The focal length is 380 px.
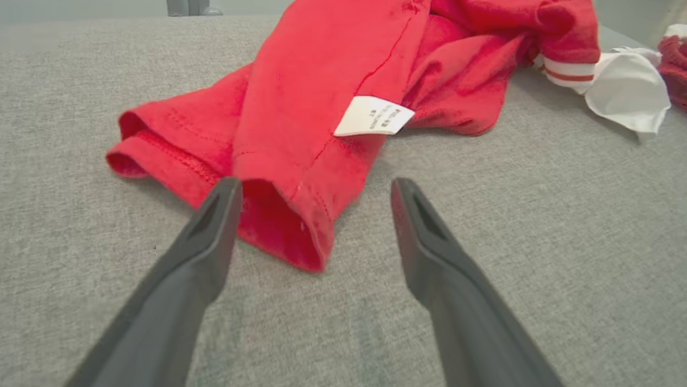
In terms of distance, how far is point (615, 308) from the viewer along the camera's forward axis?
6.72 inches

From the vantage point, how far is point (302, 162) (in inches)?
5.59

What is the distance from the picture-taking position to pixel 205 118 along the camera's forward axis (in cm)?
16.1

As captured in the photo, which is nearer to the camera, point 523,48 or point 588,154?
point 588,154

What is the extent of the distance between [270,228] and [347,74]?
0.09 m

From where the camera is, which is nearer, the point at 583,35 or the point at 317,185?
the point at 317,185

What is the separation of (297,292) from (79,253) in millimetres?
81

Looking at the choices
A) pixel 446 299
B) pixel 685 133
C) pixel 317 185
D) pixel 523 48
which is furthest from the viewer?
pixel 685 133

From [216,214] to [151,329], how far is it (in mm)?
30

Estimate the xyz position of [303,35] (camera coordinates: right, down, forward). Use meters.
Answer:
(-0.024, -0.094, 0.218)

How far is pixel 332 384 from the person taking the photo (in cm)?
12.3

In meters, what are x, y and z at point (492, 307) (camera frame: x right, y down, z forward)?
(0.028, 0.021, 0.075)

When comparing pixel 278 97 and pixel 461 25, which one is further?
pixel 461 25

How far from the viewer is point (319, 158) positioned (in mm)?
152

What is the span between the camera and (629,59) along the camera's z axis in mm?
251

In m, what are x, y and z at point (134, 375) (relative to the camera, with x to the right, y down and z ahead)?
(-0.033, 0.029, 0.058)

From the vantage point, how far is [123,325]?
62mm

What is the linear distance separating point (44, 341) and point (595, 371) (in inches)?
7.46

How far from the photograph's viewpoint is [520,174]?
0.21 meters

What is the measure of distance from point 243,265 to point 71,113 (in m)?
0.13

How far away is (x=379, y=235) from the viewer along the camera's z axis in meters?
0.16

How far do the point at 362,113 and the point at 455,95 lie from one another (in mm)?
88

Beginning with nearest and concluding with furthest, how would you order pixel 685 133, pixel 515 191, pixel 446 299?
pixel 446 299, pixel 515 191, pixel 685 133
